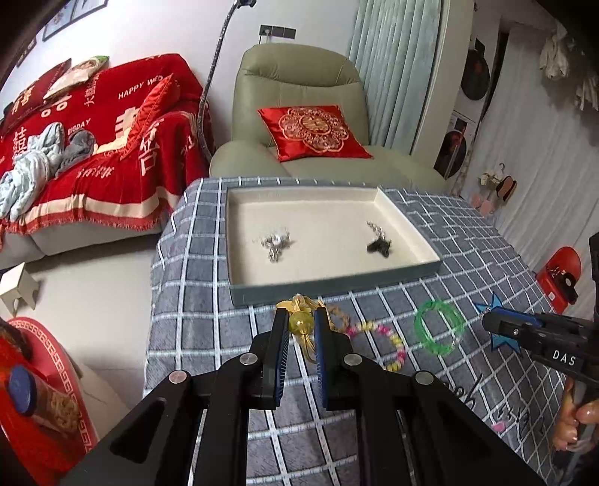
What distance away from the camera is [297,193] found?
15.75 inches

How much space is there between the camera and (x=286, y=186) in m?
0.387

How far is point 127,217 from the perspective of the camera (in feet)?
2.314

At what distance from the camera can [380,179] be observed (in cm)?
77.8

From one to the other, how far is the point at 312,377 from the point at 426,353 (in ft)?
0.446

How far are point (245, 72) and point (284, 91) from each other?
0.788 ft

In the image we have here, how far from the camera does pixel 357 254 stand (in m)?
0.323

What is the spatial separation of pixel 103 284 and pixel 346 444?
1181mm

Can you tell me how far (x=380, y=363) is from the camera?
0.687 feet

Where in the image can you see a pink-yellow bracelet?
(389,346)

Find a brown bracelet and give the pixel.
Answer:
(339,318)

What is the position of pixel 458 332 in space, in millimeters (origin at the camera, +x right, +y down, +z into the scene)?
(206, 102, 242)

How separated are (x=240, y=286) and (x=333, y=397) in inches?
6.63

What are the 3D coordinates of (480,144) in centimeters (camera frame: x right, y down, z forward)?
(189.6, -118.9, 169.3)

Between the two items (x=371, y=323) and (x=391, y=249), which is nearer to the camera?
(x=371, y=323)

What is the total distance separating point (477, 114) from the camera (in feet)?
4.620

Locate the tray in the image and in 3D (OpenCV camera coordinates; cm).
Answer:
(337, 279), at (3.8, 2.5, 24.4)

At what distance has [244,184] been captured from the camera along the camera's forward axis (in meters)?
0.433

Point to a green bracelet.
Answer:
[439, 331]

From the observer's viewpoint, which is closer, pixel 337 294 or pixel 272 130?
pixel 337 294

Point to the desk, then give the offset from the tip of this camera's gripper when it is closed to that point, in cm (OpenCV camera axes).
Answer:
[210,337], offset (-9.2, 4.7, 7.8)

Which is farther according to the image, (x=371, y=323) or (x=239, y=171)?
(x=239, y=171)
